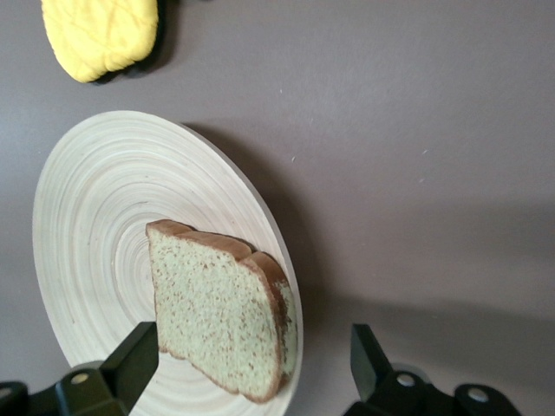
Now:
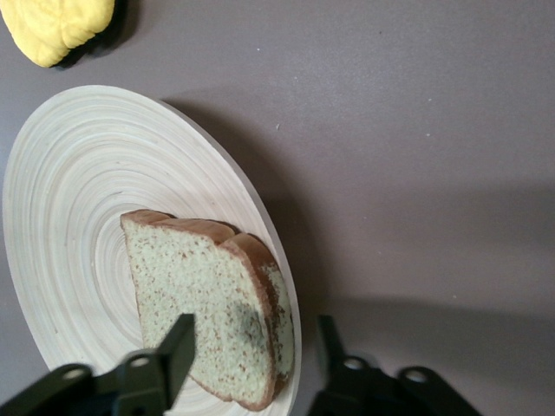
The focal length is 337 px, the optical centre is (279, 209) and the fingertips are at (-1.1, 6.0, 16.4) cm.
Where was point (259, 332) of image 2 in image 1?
[269, 337]
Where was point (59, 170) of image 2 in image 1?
[90, 177]
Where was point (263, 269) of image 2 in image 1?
[276, 285]
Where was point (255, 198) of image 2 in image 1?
[272, 223]
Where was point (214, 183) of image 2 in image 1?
[236, 205]
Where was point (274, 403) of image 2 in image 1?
[276, 397]
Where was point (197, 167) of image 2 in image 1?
[221, 190]
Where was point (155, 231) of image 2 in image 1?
[179, 242]
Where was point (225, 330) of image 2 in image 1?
[238, 333]
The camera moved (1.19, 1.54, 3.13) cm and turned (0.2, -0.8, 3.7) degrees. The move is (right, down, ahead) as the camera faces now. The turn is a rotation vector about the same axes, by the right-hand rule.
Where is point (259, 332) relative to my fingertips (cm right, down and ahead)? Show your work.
In image 1: (269, 337)
Lens distortion: small
Corrected for the turn = (269, 337) rotated by (-0.2, 0.8, -3.7) degrees = (282, 339)
Shift in x = 282 - 259 = 23 px
Pixels from centre = 282 - 279 = 3 px
Depth = (focal length * move right - pixels from centre * move ahead) / shift = (337 * 1.19 - 3 * 3.13) / 23 = (401.03 - 9.39) / 23 = 391.64 / 23 = 17.0 cm
Right of the camera = (x - centre x) * depth / focal length = (259 - 279) * 17.0 / 337 = -1.0 cm
Down from the camera = (y - centre y) * depth / focal length = (332 - 209) * 17.0 / 337 = 6.2 cm
Offset = (right, down, depth) - fingertips = (-1.0, 6.2, 17.0) - (-1.1, 6.0, 16.4) = (0.1, 0.2, 0.6) cm
Between the fingers? maybe
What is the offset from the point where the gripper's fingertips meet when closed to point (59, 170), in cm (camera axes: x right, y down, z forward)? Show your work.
In image 1: (90, 177)
Lens distortion: small
Corrected for the turn = (90, 177) rotated by (-0.2, 0.8, -3.7) degrees = (95, 190)
Shift in x = 95 - 59 = 36 px
Pixels from centre = 95 - 279 = -184 px
Depth = (focal length * move right - pixels from centre * move ahead) / shift = (337 * 1.19 - (-184) * 3.13) / 36 = (401.03 - (-575.92)) / 36 = 976.95 / 36 = 27.1 cm
Right of the camera: about -18.0 cm
Down from the camera: about -3.2 cm
Offset = (right, down, depth) - fingertips = (-18.0, -3.2, 27.1) - (-1.1, 6.0, 16.4) = (-16.9, -9.2, 10.7) cm
Between the fingers? no
